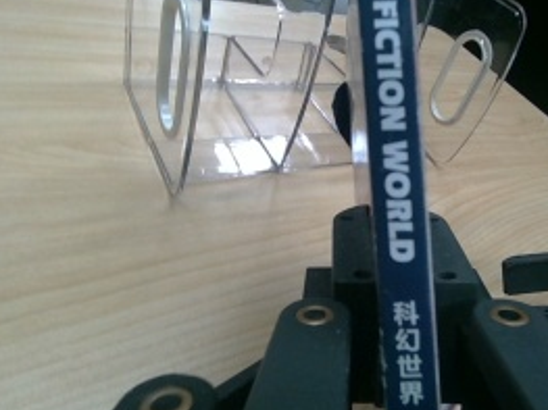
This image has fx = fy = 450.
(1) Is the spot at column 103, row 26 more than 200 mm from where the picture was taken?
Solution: yes
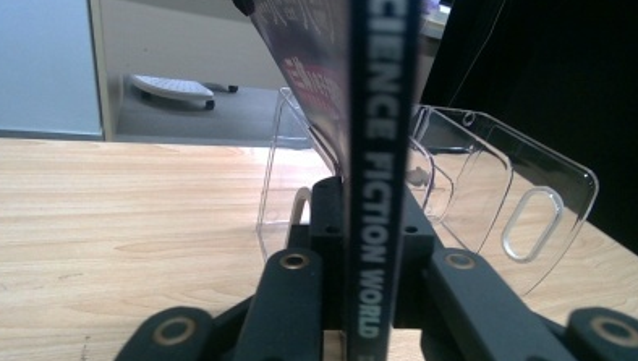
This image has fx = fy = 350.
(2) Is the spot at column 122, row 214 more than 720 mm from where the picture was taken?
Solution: no
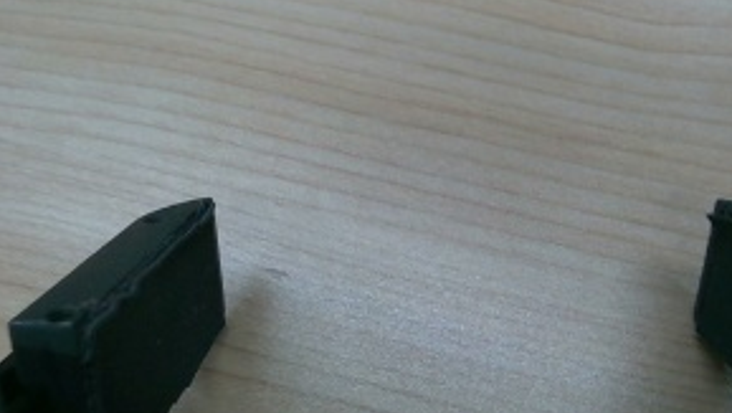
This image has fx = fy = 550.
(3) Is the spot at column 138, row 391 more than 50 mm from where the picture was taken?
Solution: yes
